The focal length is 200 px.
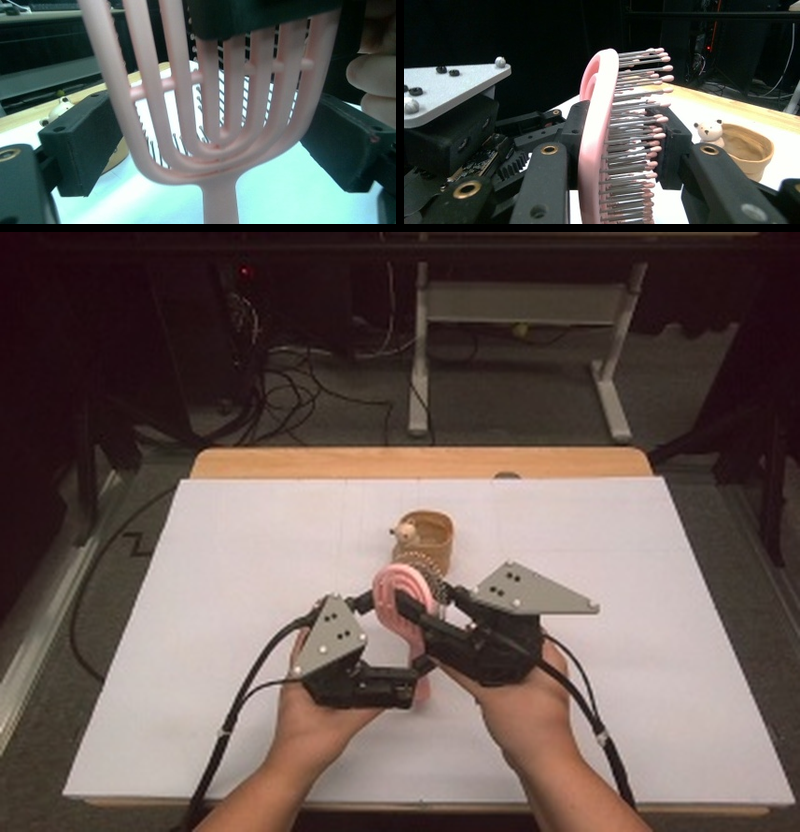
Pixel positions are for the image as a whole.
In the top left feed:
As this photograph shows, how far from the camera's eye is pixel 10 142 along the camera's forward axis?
0.999ft

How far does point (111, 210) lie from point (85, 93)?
0.347 metres

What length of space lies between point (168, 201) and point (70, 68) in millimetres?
1716

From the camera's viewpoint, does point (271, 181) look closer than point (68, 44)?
Yes

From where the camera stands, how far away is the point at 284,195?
0.237m

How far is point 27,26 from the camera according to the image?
84.9 centimetres

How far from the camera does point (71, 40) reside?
1530mm

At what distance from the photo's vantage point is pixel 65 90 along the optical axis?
1864 millimetres

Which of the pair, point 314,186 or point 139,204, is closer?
point 139,204

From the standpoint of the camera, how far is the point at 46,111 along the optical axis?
408mm

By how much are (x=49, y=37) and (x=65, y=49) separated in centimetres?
12.4

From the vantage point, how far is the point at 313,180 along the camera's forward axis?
0.257 m

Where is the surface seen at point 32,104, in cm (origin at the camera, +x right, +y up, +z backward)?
(-143.7, 7.2, -173.9)

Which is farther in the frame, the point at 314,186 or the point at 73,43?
the point at 73,43

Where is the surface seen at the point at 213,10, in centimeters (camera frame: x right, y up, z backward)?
(0.4, 2.7, -5.4)

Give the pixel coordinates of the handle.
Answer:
(220, 200)

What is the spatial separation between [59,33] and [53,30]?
0.131 feet

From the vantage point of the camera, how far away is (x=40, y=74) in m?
1.434
